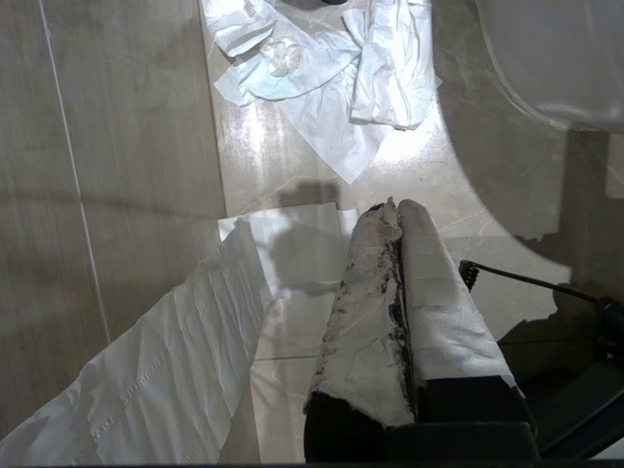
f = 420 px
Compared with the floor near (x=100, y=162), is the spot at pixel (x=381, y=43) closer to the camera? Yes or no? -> no
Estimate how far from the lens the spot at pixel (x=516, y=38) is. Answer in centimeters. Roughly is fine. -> around 45 cm
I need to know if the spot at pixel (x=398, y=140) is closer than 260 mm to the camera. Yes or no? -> no
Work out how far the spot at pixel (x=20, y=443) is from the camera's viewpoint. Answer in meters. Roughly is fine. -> around 0.12 m
